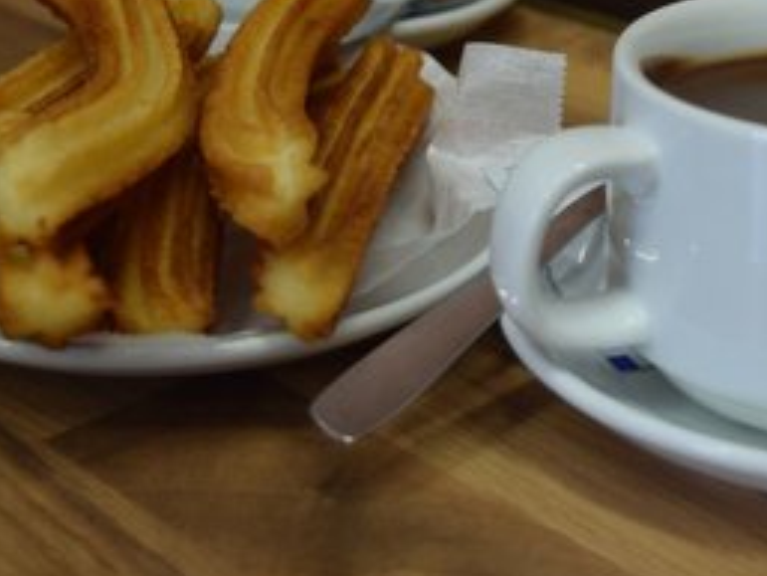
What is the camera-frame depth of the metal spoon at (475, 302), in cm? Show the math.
Edge pixels: (317, 429), (605, 206)
True size parallel to the image plane ~ 9.7 cm
Size in the image = sqrt((605 - 317)**2 + (429 - 206)**2) = 364 px
Focal length ~ 1870 px
Depth = focal length * true size / size in the image = 1870 * 9.7 / 364 = 49.8 cm
